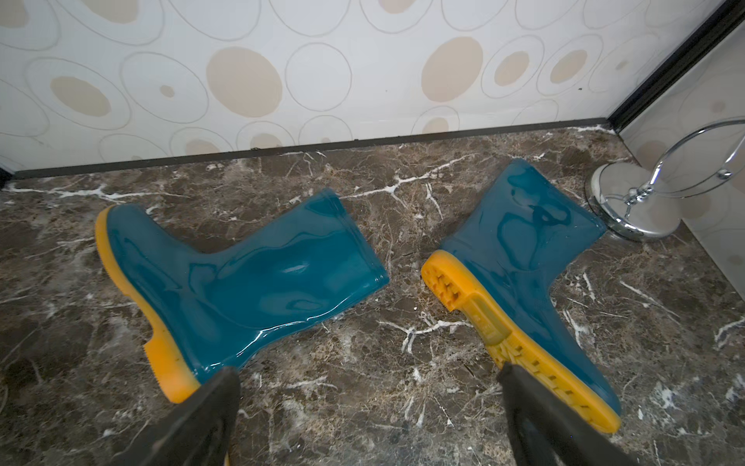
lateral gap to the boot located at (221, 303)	Left 6.7 in
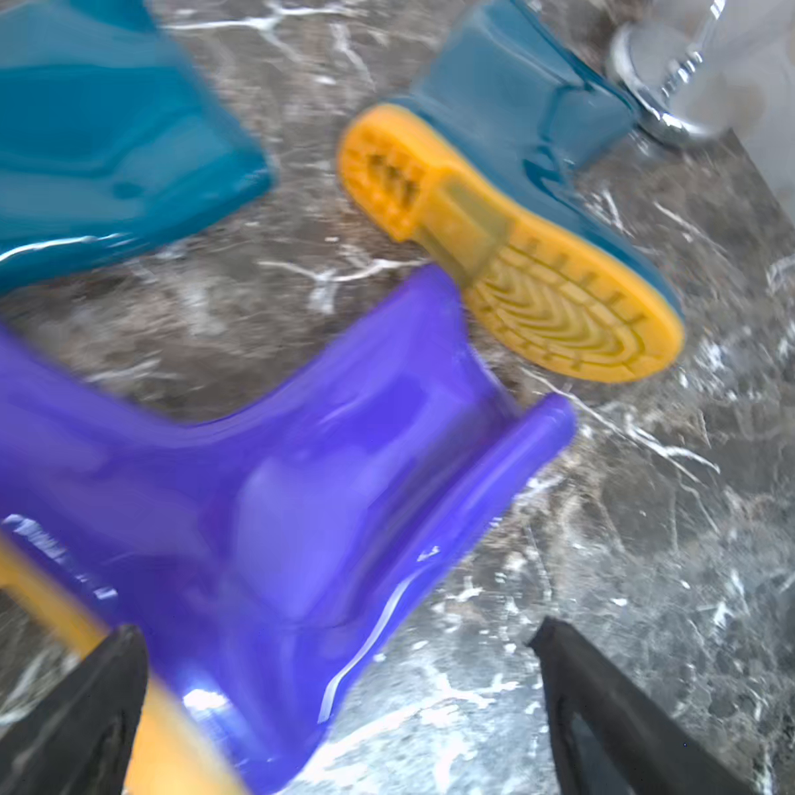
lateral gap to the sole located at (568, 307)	Right 5.4 in
